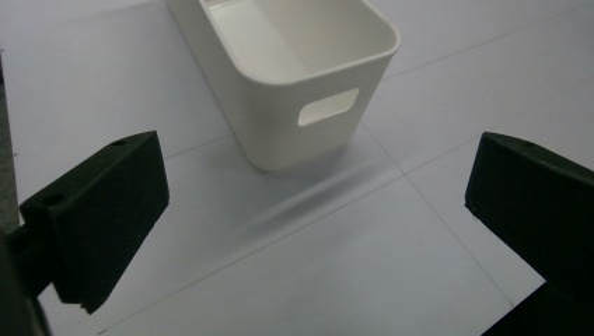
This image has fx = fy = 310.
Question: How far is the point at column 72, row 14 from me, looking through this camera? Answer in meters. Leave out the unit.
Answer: 0.30

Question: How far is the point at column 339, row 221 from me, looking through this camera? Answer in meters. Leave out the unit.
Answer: 0.21

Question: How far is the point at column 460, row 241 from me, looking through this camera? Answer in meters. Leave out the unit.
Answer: 0.21

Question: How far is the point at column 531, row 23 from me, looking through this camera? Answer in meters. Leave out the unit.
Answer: 0.37

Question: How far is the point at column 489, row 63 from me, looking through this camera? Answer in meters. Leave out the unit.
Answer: 0.32

